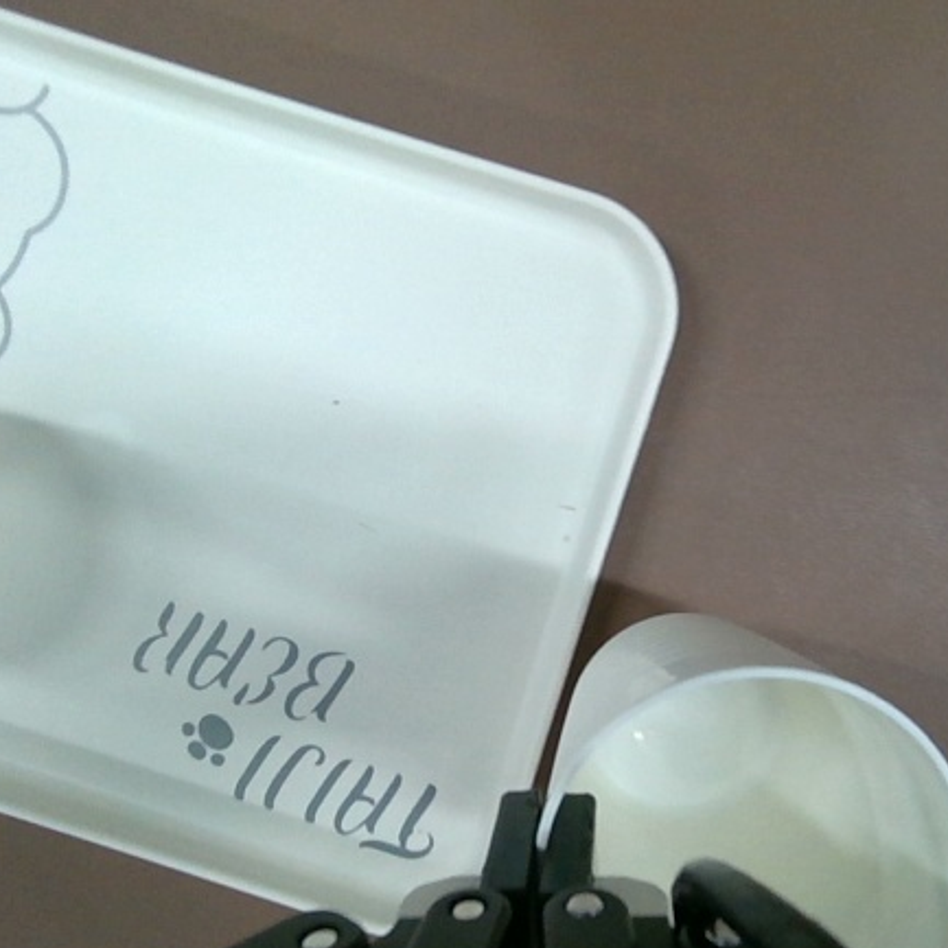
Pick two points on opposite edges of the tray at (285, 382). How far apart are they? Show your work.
Actual span ≈ 22.8 cm
Edge pixels: (79, 834), (303, 108)
Apparent span = √((303 − 79)² + (834 − 108)²) = 760 px
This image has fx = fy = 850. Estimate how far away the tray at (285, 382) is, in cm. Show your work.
Depth = focal length × actual span ÷ apparent span = 850 × 22.8 ÷ 760 = 25.5 cm
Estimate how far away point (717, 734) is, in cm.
22.8
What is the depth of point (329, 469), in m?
0.251
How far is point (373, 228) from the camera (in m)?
0.247
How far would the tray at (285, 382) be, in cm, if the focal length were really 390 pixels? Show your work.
Depth = focal length × actual span ÷ apparent span = 390 × 22.8 ÷ 760 = 11.7 cm
